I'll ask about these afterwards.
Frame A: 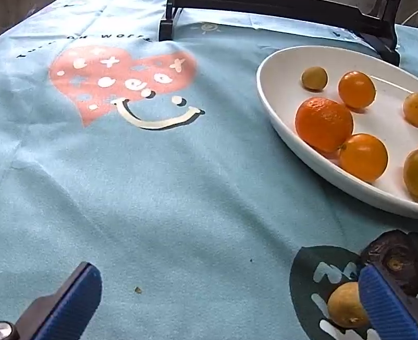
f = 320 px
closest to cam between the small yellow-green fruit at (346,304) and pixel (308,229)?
small yellow-green fruit at (346,304)

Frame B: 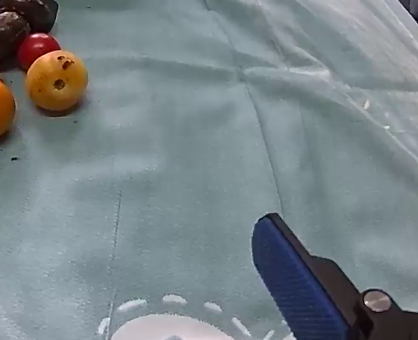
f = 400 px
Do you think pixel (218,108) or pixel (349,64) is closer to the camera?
pixel (218,108)

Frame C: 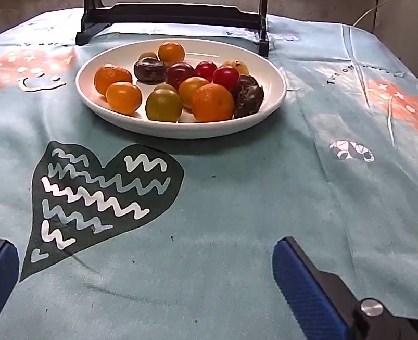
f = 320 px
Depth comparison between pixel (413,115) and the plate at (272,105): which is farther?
pixel (413,115)

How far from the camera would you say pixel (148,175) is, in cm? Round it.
28

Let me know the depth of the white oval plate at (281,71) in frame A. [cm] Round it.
31

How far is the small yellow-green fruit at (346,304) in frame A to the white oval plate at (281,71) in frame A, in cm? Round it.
24

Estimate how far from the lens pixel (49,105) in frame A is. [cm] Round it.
26

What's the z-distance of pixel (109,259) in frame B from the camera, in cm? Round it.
18

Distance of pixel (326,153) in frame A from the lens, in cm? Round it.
24

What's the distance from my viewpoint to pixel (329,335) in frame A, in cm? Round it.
15

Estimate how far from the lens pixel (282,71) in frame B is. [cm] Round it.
29

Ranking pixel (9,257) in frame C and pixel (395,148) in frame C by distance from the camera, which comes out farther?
pixel (395,148) in frame C

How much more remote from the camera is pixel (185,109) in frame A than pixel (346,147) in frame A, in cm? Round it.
7

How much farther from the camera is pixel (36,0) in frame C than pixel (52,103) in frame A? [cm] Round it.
85

